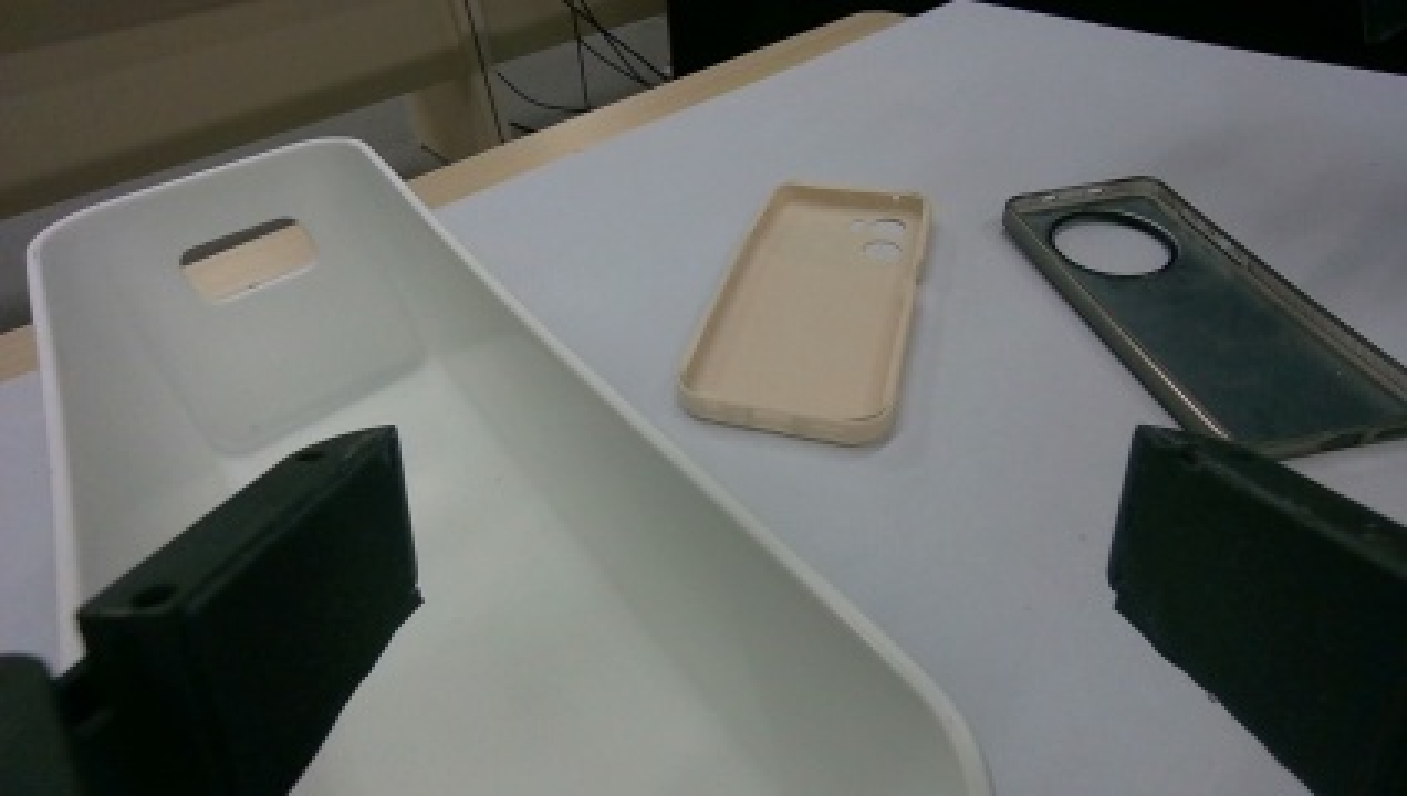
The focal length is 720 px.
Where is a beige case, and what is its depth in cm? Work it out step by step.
Location: (794, 359)
Edges: (718, 290), (907, 324)
Span in the image = sqrt((907 - 718)**2 + (324 - 290)**2) = 192 px
Physical span ~ 8.3 cm
Depth = focal length * physical span / span in the image = 720 * 8.3 / 192 = 31.1 cm
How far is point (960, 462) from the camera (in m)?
0.247
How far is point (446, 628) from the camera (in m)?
0.211
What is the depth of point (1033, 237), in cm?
33.1
